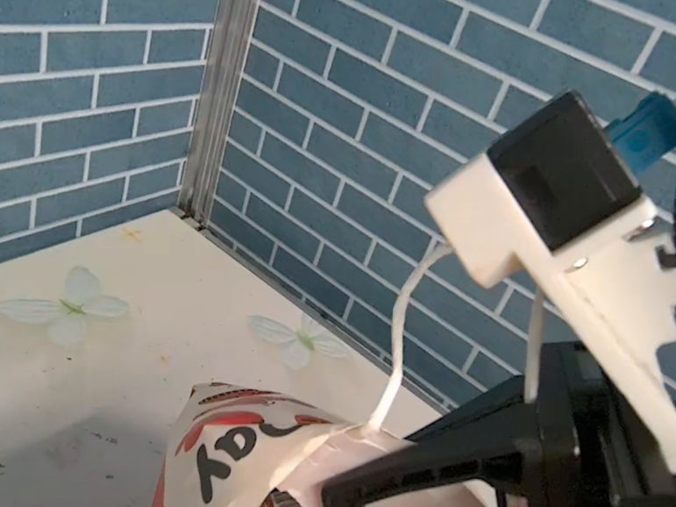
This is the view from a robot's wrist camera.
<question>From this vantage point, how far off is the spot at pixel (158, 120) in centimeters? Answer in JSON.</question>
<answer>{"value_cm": 68.6}</answer>
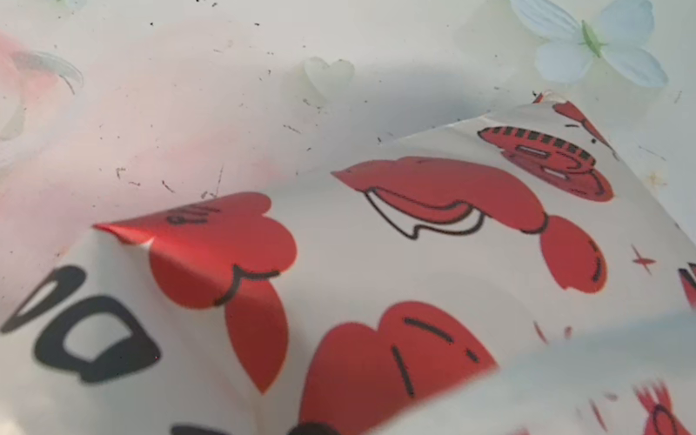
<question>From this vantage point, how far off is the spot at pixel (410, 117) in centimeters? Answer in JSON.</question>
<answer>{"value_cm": 38.1}</answer>
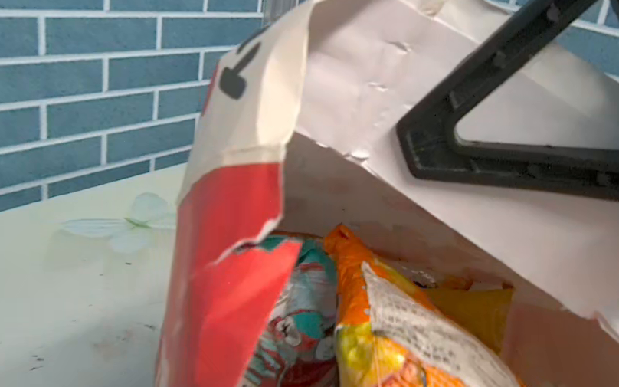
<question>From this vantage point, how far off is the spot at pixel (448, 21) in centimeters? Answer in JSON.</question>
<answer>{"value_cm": 12.4}</answer>
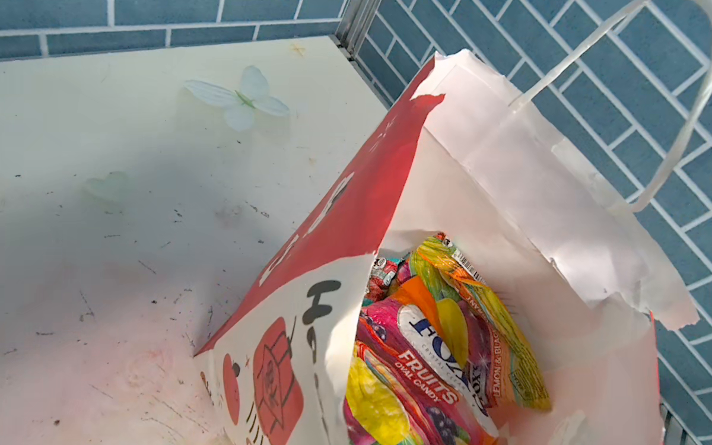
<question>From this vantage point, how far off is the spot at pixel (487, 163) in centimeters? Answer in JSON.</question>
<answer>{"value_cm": 20.1}</answer>
